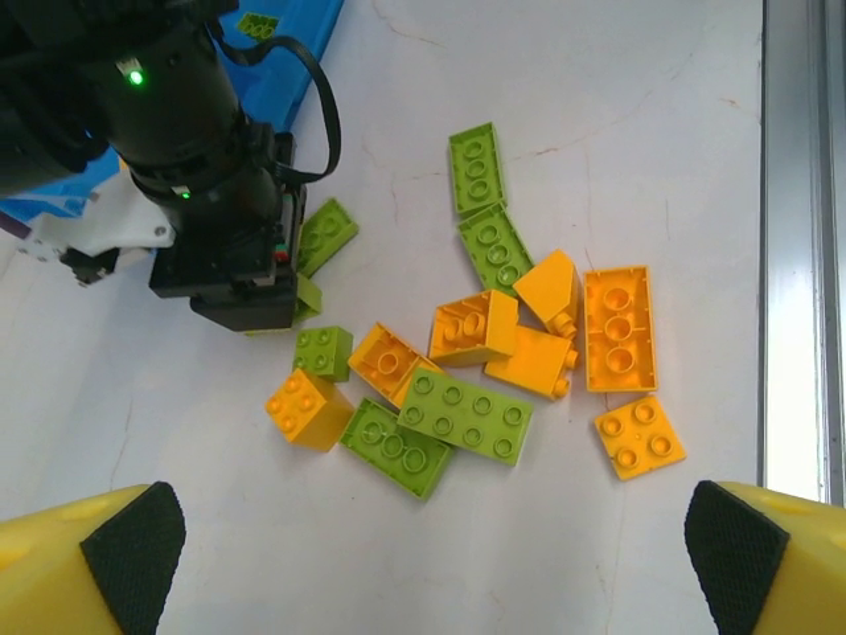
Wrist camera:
**Question:** A tight bounding box around the chunky green block near (477, 420) must grow to also include the orange-yellow brick near (307, 409). Which side edge has to be pushed outward, the left or right one?
**Answer:** left

**Question:** Reading the image from its left edge, does the orange-yellow brick near (307, 409) come later than the chunky green block near (477, 420)?
**Answer:** no

